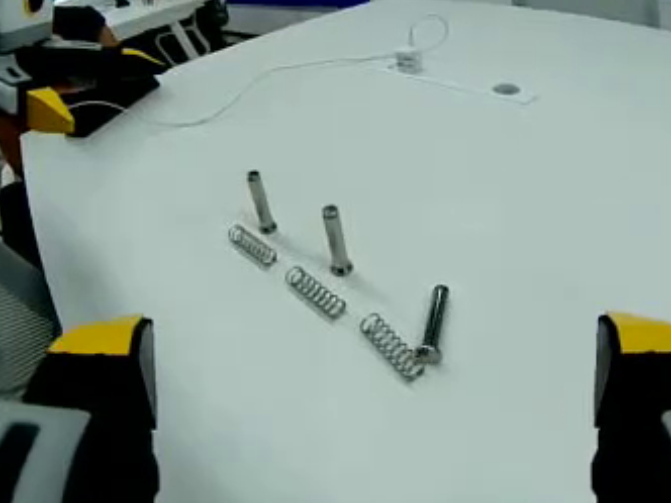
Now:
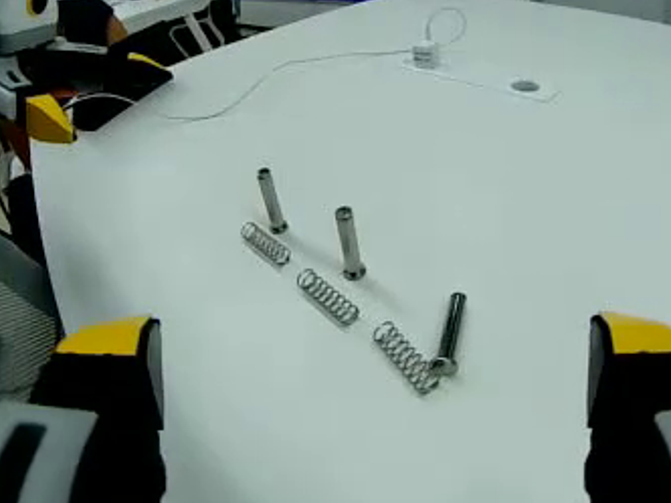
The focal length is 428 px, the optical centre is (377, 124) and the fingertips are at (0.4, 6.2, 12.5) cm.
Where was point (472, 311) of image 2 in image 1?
[455, 301]
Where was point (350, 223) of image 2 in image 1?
[337, 220]
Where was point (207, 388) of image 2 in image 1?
[199, 387]
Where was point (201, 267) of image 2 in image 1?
[191, 268]
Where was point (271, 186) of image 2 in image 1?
[261, 188]
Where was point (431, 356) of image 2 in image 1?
[416, 344]
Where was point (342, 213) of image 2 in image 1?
[329, 211]
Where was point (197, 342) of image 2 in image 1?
[188, 341]
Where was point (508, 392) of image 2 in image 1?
[493, 380]
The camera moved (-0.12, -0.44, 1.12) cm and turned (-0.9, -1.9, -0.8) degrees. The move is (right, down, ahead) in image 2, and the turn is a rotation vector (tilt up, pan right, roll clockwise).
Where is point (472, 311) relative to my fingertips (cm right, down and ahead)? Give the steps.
Match in image 1: (455, 301)
Lens distortion: too large to triangulate
Depth by eye ≈ 25.6 cm
Right of the camera ≈ 6.2 cm
Down from the camera ≈ 12.2 cm
Offset = (right, down, depth) − fingertips = (6.2, 12.2, 25.6) − (0.4, 6.2, 12.5) = (5.8, 6.0, 13.1) cm
Between the fingers? no
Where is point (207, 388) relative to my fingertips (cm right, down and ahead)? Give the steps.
Match in image 1: (199, 387)
Lens distortion: too large to triangulate
Depth by eye ≈ 21.1 cm
Right of the camera ≈ -10.4 cm
Down from the camera ≈ 16.3 cm
Offset = (right, down, depth) − fingertips = (-10.4, 16.3, 21.1) − (0.4, 6.2, 12.5) = (-10.8, 10.1, 8.6) cm
Between the fingers? no
